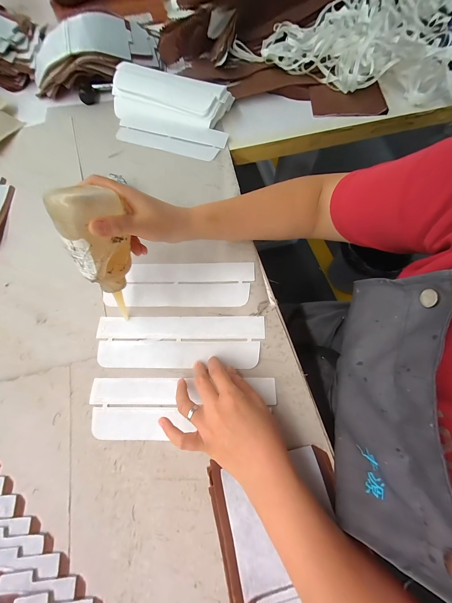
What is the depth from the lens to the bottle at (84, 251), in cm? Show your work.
Opposite edges: (58, 188), (128, 319)
True span parallel to the image plane ≈ 16.9 cm
Span in the image = sqrt((128 - 58)^2 + (319 - 188)^2) = 149 px
Focal length ≈ 220 px
Depth = focal length * true span / span in the image = 220 * 16.9 / 149 = 25.0 cm
